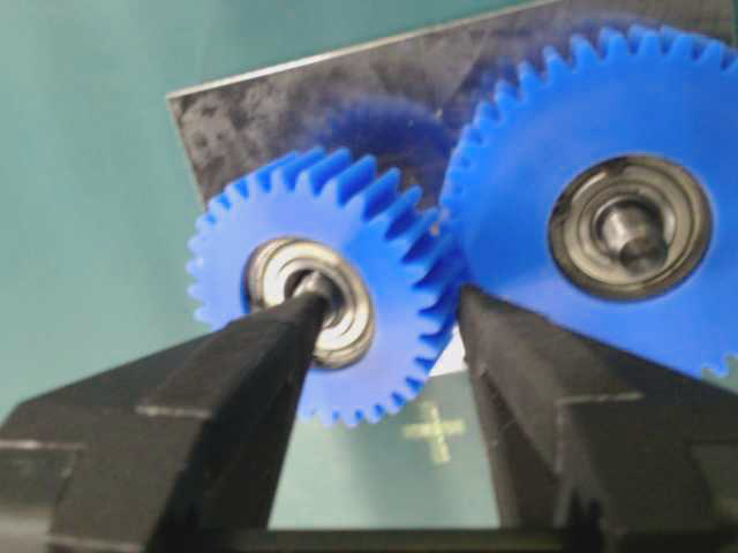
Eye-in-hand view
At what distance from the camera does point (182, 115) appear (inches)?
Its depth is about 8.2 in.
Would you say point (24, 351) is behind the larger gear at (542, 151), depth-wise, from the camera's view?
Yes
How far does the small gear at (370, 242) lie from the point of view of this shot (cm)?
That's 15.2 cm.
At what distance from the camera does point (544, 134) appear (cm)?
About 15.9 cm.
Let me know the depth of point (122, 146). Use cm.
Roughly 23.4 cm.
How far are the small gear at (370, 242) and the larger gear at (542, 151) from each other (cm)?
About 4.3 cm, straight-line.
